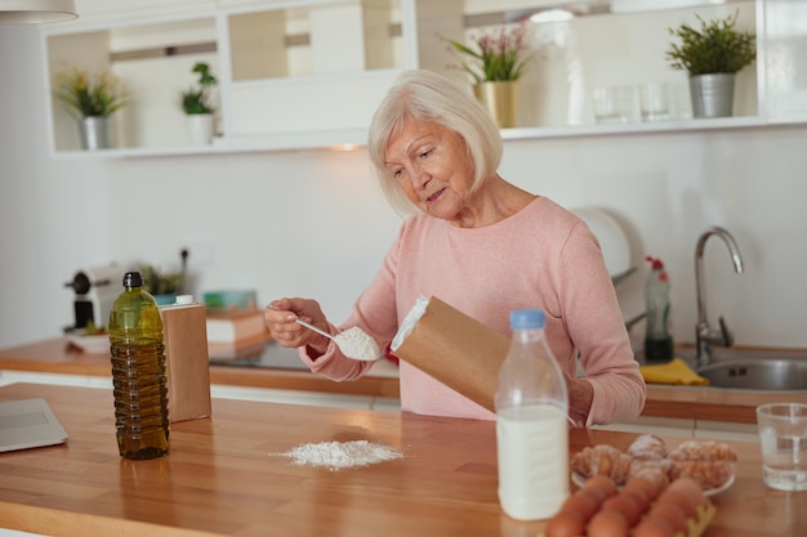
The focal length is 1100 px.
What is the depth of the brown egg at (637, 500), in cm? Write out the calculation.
Opposite edges: (622, 491), (648, 508)
Real size ≈ 3.7 cm
Apparent size = √((648 - 622)² + (508 - 491)²) = 31 px
Depth = focal length × real size / apparent size = 1100 × 3.7 / 31 = 131.3 cm
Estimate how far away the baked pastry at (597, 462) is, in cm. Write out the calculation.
Opposite edges: (571, 457), (629, 468)
Real size ≈ 7.9 cm
Apparent size = √((629 - 571)² + (468 - 457)²) = 59 px
Depth = focal length × real size / apparent size = 1100 × 7.9 / 59 = 147.3 cm
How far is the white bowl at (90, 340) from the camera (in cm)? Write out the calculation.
Opposite edges: (65, 337), (110, 345)
Real size ≈ 14.7 cm
Apparent size = √((110 - 65)² + (345 - 337)²) = 46 px
Depth = focal length × real size / apparent size = 1100 × 14.7 / 46 = 351.5 cm
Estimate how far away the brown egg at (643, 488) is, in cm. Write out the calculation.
Opposite edges: (626, 484), (657, 496)
Real size ≈ 4.1 cm
Apparent size = √((657 - 626)² + (496 - 484)²) = 33 px
Depth = focal length × real size / apparent size = 1100 × 4.1 / 33 = 136.7 cm
